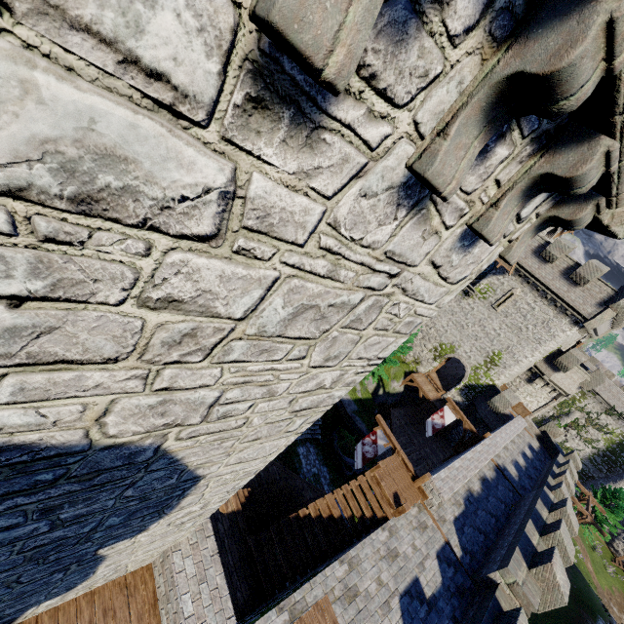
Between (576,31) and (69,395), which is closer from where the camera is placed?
(576,31)

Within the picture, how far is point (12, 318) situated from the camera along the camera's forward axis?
1.28 metres

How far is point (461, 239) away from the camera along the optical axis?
2.53 metres

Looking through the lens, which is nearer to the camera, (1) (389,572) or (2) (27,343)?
(2) (27,343)

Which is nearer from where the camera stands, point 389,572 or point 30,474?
point 30,474

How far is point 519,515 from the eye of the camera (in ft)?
53.7

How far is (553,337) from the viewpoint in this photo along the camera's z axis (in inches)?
1078

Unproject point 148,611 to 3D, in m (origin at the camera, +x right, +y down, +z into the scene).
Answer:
(-3.36, 6.16, 6.41)

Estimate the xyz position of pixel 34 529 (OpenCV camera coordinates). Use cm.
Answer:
(-257, 202, 289)

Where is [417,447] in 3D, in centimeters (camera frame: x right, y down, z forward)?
(933, 1192, 2753)

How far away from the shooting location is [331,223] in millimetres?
1722

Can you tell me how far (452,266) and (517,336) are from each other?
105ft

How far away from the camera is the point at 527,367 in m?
30.5

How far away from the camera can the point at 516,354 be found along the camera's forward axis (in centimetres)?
2912

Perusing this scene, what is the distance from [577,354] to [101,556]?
37.3m

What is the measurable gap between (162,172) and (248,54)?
0.48 m

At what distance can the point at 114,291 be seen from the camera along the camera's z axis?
4.63 ft

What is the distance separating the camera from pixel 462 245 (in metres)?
2.61

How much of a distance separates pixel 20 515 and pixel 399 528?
12831 mm

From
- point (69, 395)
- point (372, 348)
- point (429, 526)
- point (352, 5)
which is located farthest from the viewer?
point (429, 526)

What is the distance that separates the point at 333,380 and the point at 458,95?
2856 millimetres

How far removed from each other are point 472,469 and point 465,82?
62.6 feet

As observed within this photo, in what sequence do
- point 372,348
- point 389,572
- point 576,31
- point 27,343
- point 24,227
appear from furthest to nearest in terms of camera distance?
point 389,572
point 372,348
point 27,343
point 576,31
point 24,227
